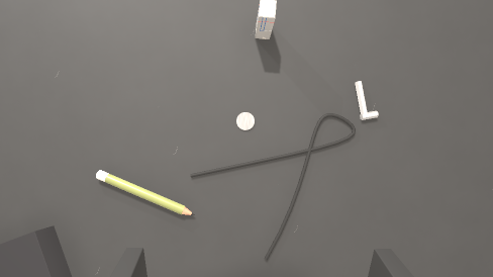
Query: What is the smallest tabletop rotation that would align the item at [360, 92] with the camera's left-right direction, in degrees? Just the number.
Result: 80
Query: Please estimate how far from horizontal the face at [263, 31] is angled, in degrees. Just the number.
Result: 90
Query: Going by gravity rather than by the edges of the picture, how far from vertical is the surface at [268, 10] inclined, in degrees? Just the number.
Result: 90
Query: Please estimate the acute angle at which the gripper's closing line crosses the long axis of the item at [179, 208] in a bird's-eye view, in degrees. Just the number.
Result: 23
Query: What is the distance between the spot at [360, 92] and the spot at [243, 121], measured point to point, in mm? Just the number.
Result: 166
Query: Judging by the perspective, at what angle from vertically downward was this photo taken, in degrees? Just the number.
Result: 7
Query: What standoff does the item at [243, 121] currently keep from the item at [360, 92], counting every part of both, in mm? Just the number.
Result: 148
